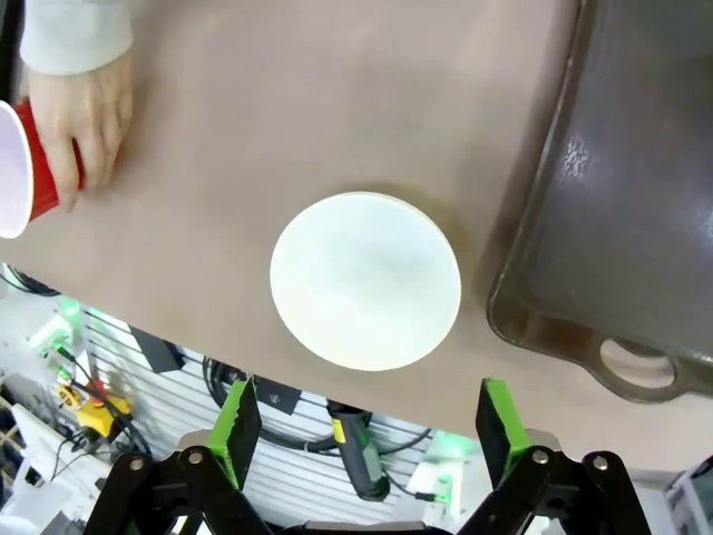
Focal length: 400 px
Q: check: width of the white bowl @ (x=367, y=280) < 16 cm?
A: Yes.
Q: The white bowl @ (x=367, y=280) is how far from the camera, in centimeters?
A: About 23.9 cm.
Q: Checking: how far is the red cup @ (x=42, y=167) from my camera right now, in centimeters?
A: About 19.5 cm.
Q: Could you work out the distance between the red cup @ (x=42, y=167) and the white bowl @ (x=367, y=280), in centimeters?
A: About 22.4 cm.
